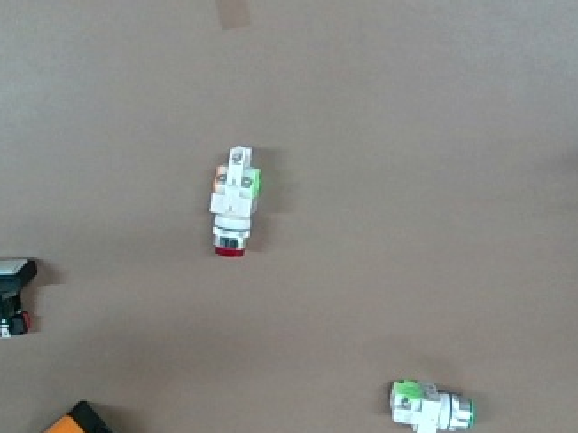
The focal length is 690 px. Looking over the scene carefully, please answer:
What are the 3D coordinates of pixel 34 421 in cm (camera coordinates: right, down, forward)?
(-21.7, 17.5, 59.4)

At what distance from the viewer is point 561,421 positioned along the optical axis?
0.552 metres

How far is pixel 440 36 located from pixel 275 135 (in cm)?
14.5

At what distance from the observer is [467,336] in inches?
21.51

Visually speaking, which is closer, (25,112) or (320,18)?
(320,18)

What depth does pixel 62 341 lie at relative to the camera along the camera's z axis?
22.79 inches

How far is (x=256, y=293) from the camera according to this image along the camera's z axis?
0.557 meters

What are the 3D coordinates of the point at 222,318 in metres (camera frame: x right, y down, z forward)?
(-0.054, 0.083, 0.563)

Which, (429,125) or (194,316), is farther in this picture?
(194,316)

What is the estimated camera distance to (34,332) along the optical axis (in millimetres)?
580

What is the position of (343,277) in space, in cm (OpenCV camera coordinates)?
(4.3, 4.9, 54.8)

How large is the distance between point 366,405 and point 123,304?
216 millimetres

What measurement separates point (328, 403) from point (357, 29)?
30.0 centimetres

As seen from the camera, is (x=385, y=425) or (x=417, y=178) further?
(x=385, y=425)

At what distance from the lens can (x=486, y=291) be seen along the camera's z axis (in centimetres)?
53.9

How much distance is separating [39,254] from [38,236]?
0.015 metres

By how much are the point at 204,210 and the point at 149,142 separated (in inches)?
2.68

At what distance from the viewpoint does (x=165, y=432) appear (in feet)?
1.919

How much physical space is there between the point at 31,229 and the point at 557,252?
421 mm

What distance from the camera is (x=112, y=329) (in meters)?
0.573

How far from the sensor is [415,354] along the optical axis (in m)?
0.553
